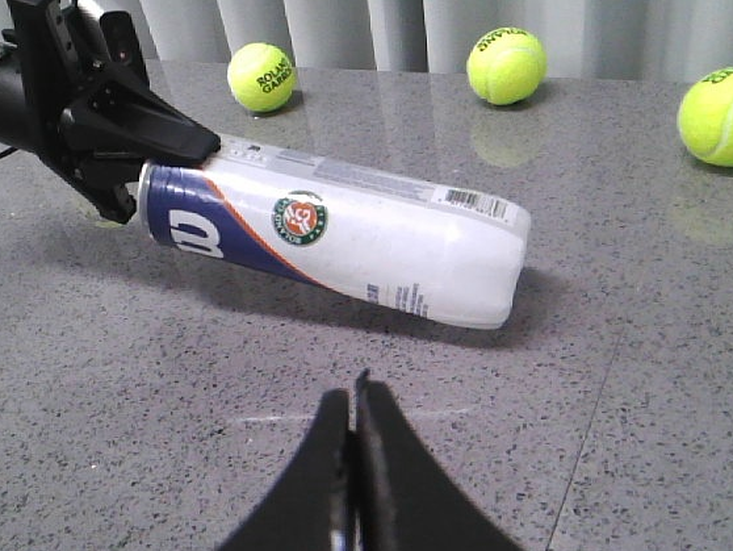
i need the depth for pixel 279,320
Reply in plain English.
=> 384mm or so.
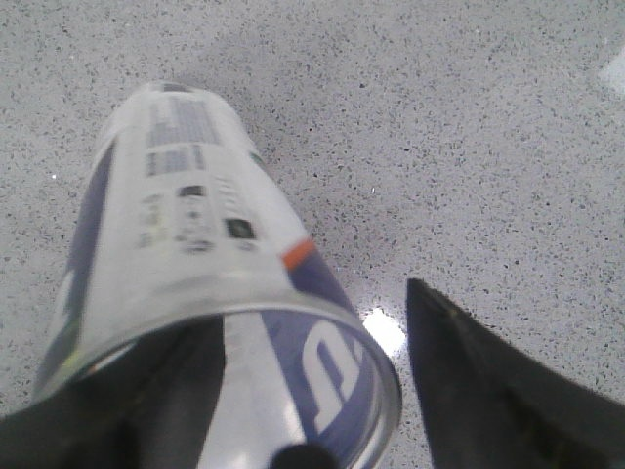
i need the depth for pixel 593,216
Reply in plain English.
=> 300mm or so.
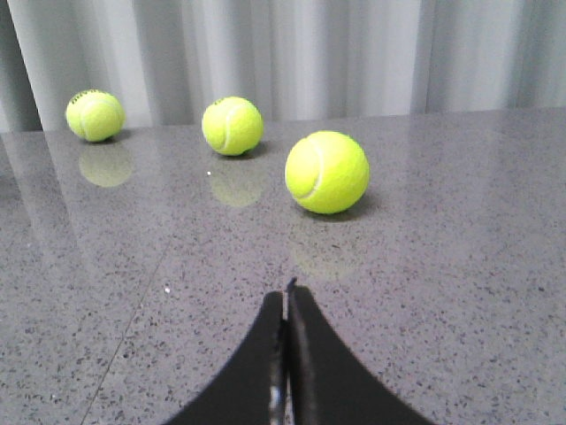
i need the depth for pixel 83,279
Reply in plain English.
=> 283mm or so.
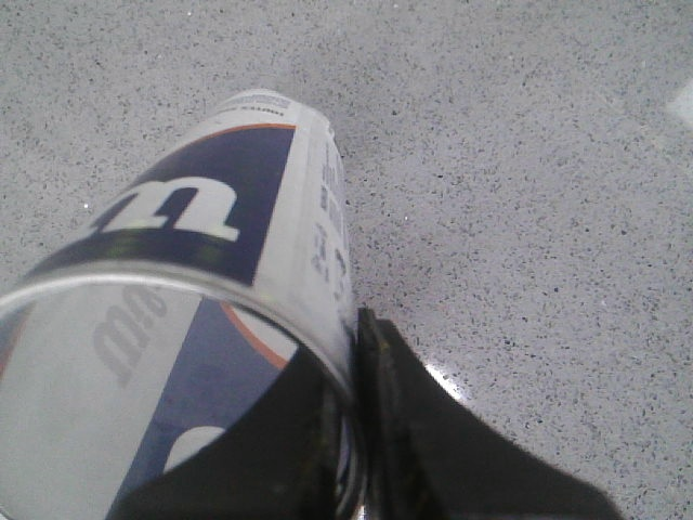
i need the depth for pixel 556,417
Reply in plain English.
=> 298mm or so.
